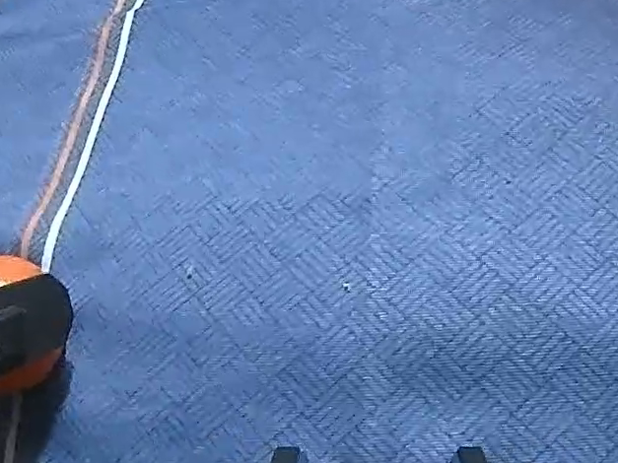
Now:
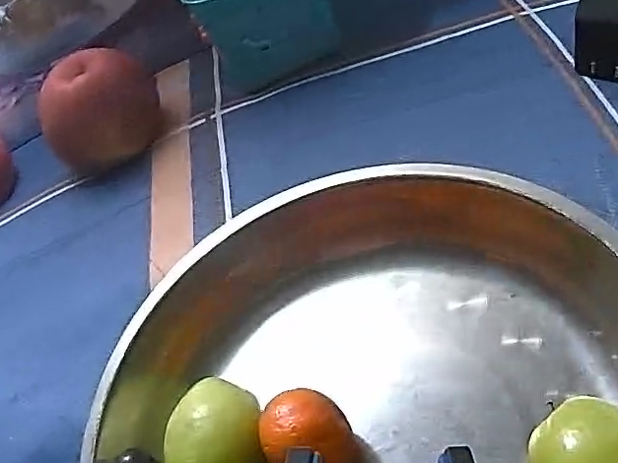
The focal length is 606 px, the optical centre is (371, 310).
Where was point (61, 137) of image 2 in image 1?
out of view
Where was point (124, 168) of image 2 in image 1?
out of view
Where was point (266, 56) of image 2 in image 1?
out of view
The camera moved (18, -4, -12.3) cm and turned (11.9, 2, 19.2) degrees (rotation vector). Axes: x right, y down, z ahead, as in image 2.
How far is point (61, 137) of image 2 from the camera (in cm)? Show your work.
Match in image 1: out of view, so can't triangulate
Estimated depth ≈ 31.9 cm
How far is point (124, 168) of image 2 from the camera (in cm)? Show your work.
Match in image 1: out of view, so can't triangulate
Estimated depth ≈ 34.5 cm
